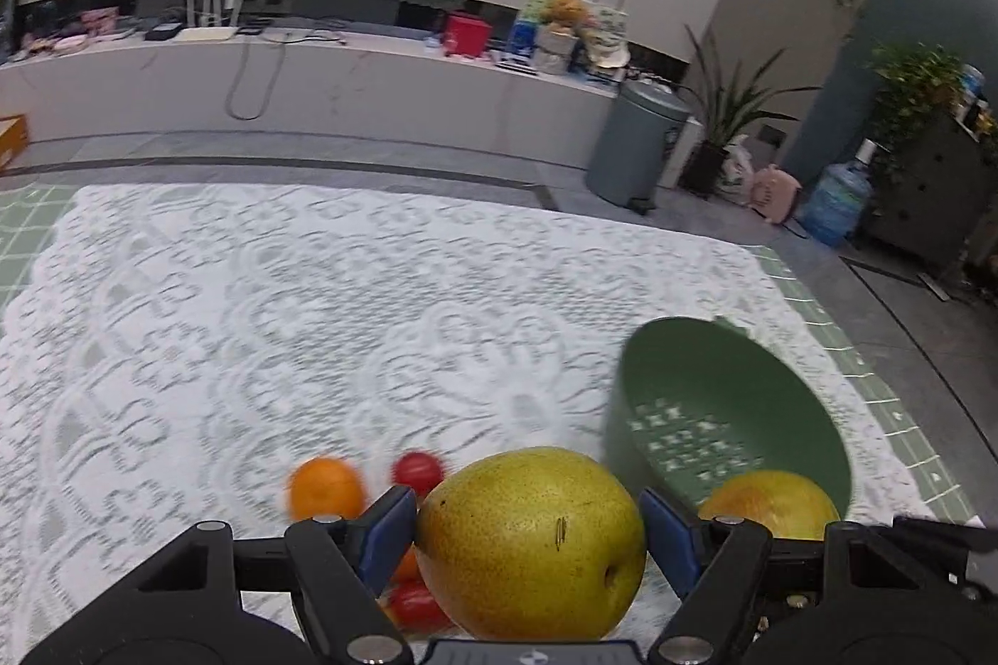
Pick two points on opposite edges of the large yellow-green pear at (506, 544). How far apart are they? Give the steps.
Physical size ≈ 5.9 cm
Endpoints: (416, 544), (645, 544)
Size in pixels = 645 − 416 = 229 px
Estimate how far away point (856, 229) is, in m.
2.394
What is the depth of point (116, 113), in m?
1.175
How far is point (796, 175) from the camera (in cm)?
241.1
